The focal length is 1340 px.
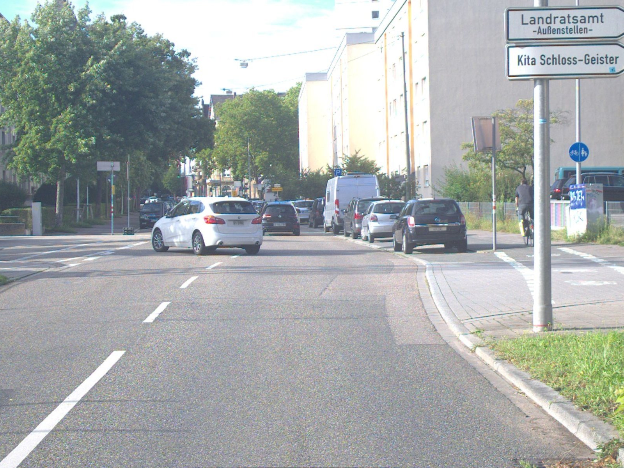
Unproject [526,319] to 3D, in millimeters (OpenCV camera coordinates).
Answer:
(2504, 992, 15639)

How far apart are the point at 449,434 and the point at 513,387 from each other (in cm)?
219

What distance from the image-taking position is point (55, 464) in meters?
7.77

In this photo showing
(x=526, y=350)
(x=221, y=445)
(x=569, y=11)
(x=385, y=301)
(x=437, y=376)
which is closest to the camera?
(x=221, y=445)

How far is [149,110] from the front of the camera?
64062 mm

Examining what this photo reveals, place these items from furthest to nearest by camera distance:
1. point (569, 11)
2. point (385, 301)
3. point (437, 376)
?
point (385, 301) → point (569, 11) → point (437, 376)

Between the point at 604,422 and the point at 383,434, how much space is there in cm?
145

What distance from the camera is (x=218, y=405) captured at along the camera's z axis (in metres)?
9.96

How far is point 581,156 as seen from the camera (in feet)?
127

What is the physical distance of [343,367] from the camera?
12.2 m

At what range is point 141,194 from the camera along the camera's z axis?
194ft

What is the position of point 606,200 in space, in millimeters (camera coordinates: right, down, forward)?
(8093, -921, 36825)

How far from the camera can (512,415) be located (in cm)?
961

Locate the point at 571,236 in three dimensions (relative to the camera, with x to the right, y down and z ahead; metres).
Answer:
(7.77, 0.06, 40.04)

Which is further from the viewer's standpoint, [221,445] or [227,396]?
[227,396]

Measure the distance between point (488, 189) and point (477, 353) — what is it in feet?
175

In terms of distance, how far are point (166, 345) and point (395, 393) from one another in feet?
13.0

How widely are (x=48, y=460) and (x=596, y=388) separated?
165 inches

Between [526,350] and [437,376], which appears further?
[526,350]

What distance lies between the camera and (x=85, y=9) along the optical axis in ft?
213

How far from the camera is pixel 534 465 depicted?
312 inches

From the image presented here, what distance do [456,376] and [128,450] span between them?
4.39 m

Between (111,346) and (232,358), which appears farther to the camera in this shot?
(111,346)
